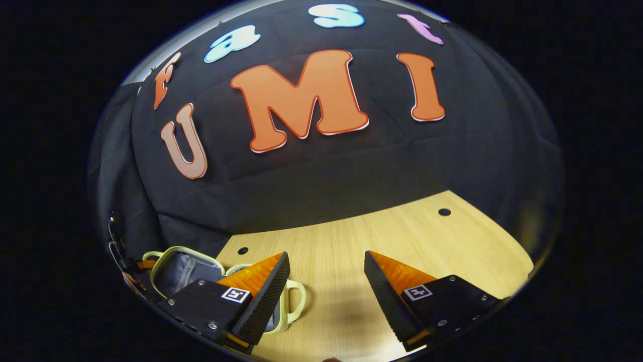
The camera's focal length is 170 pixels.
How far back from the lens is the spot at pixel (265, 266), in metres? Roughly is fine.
The spot at pixel (265, 266) sits about 0.11 metres away.
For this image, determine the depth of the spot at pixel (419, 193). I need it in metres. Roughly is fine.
The camera is 0.60 metres from the spot at pixel (419, 193).
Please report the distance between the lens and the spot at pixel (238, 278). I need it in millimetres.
Maybe 89 millimetres.
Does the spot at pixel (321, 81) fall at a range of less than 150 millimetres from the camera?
No.
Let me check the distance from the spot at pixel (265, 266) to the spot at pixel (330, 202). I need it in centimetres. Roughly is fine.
Estimated: 48 centimetres.
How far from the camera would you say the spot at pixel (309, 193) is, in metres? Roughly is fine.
0.56 metres from the camera.
